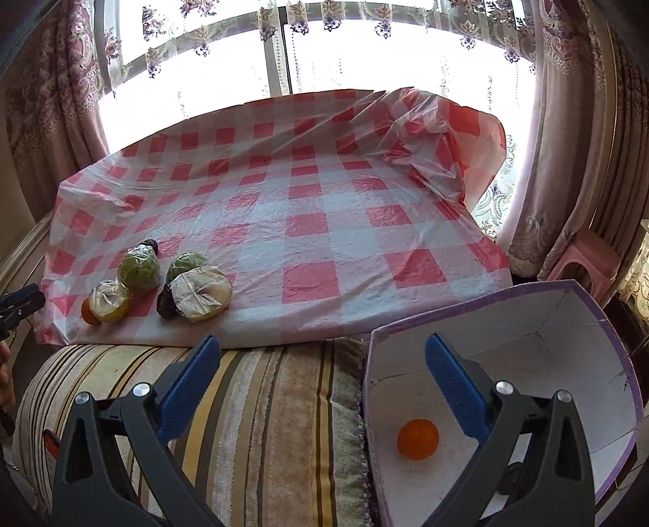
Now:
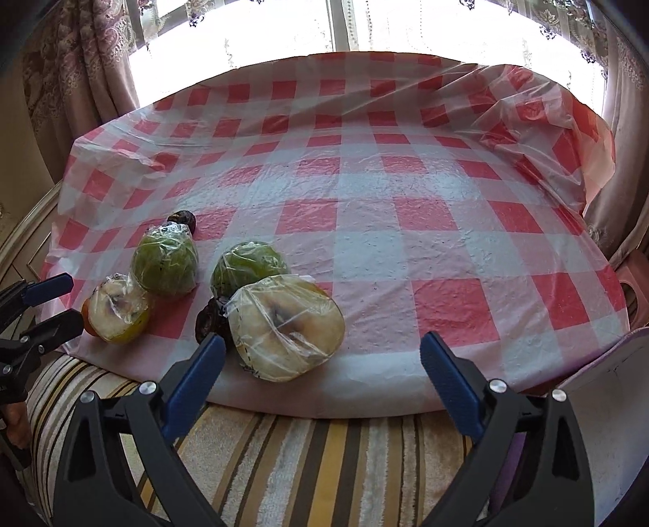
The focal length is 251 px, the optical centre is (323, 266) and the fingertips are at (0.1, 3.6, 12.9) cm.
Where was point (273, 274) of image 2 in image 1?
[197, 267]
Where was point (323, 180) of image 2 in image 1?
[243, 210]
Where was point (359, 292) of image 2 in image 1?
[250, 276]
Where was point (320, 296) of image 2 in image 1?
[220, 275]
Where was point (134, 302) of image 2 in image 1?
[119, 294]
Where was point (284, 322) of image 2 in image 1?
[199, 289]
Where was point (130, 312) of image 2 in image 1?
[117, 300]
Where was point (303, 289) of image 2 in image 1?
[211, 273]
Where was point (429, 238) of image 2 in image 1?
[303, 240]
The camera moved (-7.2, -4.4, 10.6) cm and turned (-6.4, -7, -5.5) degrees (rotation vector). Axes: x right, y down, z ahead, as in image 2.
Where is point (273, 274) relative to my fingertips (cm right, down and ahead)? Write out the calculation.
Match in image 1: (197, 267)
Lens distortion: small
Without the rotation = (197, 267) rotated by (6.4, 7, 5.5) degrees = (234, 229)
Disparity in y = 229 - 274 = -45 px
Pixels from centre = 229 - 266 = -37 px
Depth = (focal length * move down - pixels from centre * move ahead) / disparity = (251 * (-4.4) - (-37) * 10.6) / (-45) = (-1104.4 - (-392.2)) / (-45) = -712.2 / (-45) = 15.8 cm
Right of the camera = (x - centre x) * depth / focal length = (273 - 323) * 15.8 / 251 = -3.1 cm
Down from the camera = (y - centre y) * depth / focal length = (274 - 266) * 15.8 / 251 = 0.5 cm
From the fingertips = (right, down, depth) - fingertips = (-3.1, 0.5, 15.8) - (0.1, 3.6, 12.9) = (-3.2, -3.1, 2.9) cm
Is that point where the fingertips would close? no
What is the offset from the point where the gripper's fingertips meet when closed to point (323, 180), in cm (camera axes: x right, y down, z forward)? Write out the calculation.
Match in image 1: (243, 210)
Lens distortion: too large to triangulate
Depth by eye: about 28.6 cm
Right of the camera: about -0.1 cm
Down from the camera: about -10.3 cm
From the fingertips = (right, down, depth) - fingertips = (-0.1, -10.3, 28.6) - (0.1, 3.6, 12.9) = (-0.2, -13.9, 15.7) cm
Is that point where the fingertips would close? no
